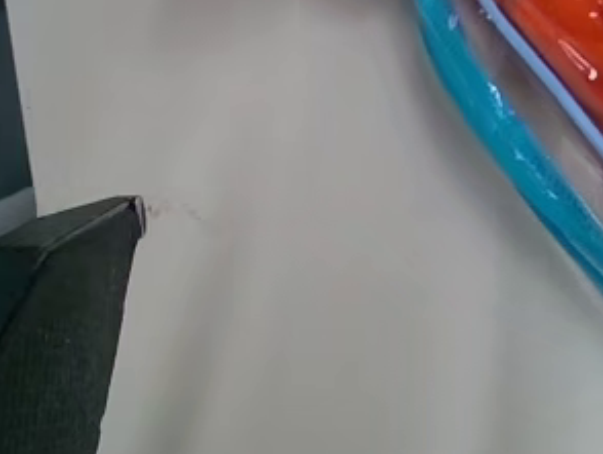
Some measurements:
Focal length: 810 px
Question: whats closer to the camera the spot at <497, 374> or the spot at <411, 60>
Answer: the spot at <497, 374>

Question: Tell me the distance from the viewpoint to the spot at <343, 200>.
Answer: 24.4 centimeters

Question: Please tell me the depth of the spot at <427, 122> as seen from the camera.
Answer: 25.1 centimeters

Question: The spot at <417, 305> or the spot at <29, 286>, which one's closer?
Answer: the spot at <29, 286>

